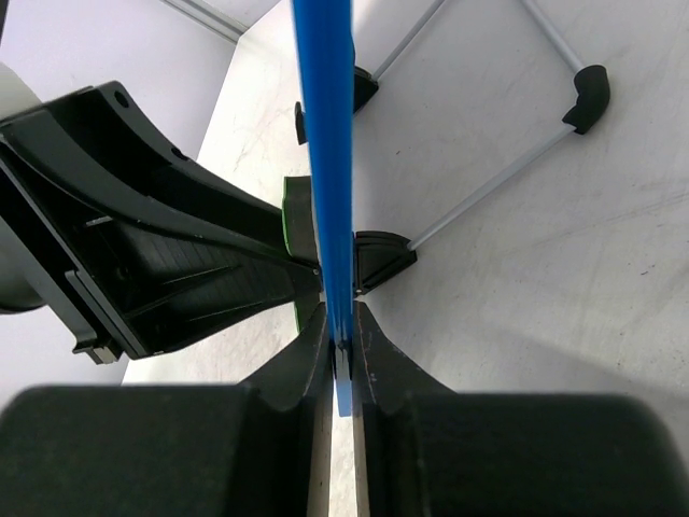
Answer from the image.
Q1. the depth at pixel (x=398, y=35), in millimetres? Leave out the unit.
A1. 298

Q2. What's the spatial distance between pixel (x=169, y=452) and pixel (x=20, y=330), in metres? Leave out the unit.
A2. 0.868

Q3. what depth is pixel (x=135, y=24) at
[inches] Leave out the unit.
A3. 27.7

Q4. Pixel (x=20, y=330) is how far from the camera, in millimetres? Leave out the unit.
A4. 705

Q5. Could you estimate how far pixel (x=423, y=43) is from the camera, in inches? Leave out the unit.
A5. 10.7

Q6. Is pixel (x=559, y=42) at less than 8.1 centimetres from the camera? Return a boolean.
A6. False

